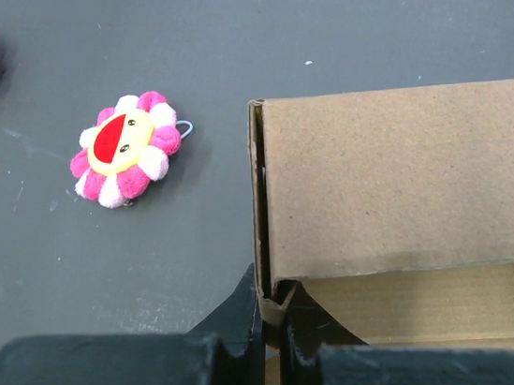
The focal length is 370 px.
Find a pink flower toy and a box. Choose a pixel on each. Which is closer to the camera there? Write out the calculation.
Pink flower toy: at (129, 145), depth ≈ 18.2 cm
Box: at (410, 203), depth ≈ 7.4 cm
Comparison: 7.4 < 18.2
Closer: box
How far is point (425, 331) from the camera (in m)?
0.150
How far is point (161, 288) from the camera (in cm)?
18.2
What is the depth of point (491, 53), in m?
0.203
